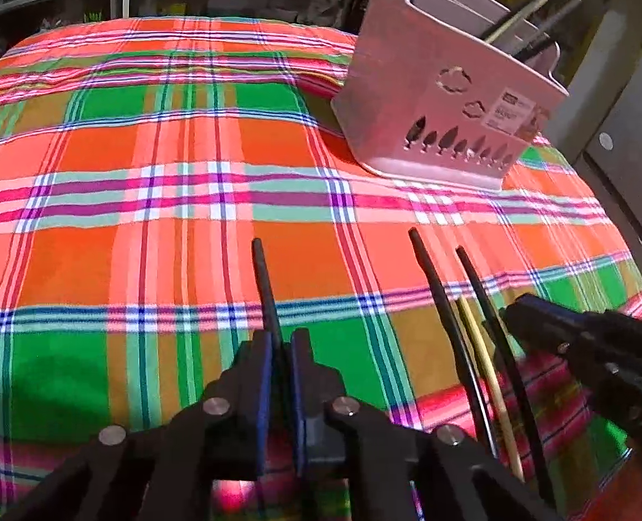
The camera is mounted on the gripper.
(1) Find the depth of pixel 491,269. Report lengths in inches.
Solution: I'd estimate 7.6 in.
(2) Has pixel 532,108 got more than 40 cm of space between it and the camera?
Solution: no
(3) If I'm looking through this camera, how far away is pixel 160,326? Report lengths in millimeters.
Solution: The depth is 115 mm.
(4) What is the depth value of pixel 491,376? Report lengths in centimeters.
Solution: It's about 14.5 cm away.
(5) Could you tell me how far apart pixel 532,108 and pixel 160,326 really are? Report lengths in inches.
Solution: About 10.1 in apart.
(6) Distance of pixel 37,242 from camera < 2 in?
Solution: no
